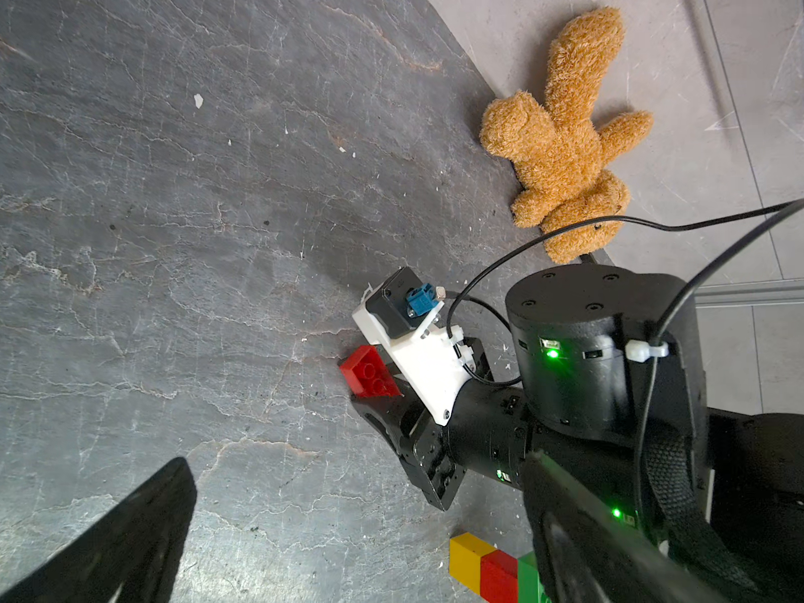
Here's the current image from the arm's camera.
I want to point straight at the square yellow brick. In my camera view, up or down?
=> Down
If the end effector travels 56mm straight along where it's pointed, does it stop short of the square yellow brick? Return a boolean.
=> True
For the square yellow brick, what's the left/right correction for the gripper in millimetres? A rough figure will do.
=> Right by 111mm
